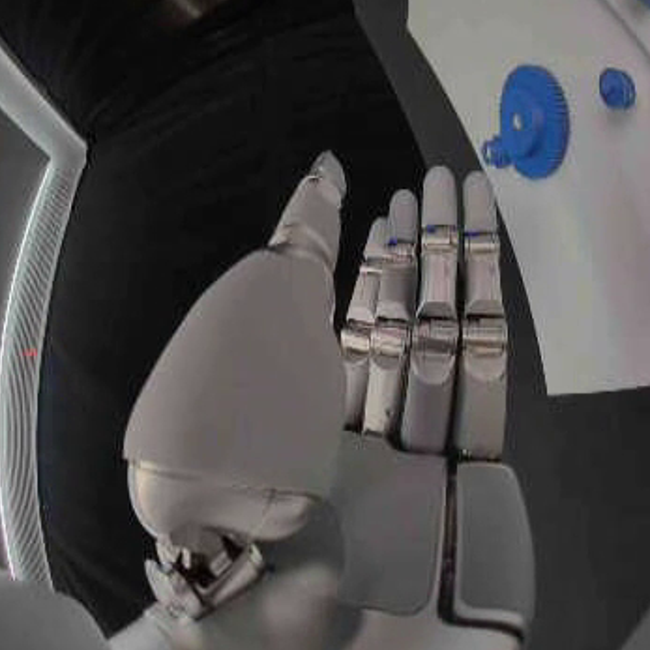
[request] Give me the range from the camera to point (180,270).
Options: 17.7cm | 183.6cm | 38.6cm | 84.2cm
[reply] 84.2cm
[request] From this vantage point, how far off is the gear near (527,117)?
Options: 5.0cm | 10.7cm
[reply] 10.7cm
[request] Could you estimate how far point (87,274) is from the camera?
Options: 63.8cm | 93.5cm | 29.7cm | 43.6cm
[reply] 93.5cm
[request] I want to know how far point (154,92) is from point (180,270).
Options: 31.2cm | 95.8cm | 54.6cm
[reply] 95.8cm
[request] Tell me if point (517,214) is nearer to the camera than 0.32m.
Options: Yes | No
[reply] Yes
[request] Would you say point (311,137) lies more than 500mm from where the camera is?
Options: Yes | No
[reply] Yes
